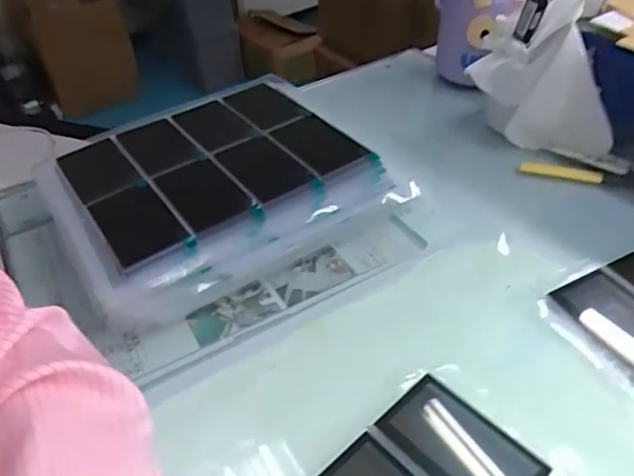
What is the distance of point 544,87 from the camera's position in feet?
1.681

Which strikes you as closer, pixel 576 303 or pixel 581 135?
pixel 576 303

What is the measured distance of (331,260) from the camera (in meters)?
0.439

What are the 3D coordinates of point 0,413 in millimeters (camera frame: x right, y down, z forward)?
(-147, 81, 247)

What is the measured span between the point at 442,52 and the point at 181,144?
0.391 m

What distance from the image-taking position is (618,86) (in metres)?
0.503

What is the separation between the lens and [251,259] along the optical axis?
0.398 m

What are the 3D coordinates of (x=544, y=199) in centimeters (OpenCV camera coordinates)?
(20.5, -3.5, 50.7)

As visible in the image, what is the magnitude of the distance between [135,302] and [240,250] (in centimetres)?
8.1

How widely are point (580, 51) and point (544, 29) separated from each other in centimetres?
5.4

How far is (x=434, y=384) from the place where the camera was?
1.146 ft

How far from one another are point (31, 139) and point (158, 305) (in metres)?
0.683

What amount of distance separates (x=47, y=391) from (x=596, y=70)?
20.56 inches

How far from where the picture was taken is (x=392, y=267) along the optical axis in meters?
0.435

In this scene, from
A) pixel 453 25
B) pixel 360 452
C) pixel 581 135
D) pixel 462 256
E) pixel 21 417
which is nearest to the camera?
pixel 21 417

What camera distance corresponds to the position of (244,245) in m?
0.392

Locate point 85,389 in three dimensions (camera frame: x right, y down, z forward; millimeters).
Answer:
(-118, 77, 272)

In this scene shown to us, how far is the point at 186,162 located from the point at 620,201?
38.3 cm

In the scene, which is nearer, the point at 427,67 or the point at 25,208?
the point at 25,208

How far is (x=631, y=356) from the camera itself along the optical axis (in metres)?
0.376

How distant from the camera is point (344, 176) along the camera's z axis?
45.0cm

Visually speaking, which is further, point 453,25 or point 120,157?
point 453,25

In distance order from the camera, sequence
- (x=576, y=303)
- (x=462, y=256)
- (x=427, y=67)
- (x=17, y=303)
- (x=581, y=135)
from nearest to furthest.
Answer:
(x=17, y=303), (x=576, y=303), (x=462, y=256), (x=581, y=135), (x=427, y=67)
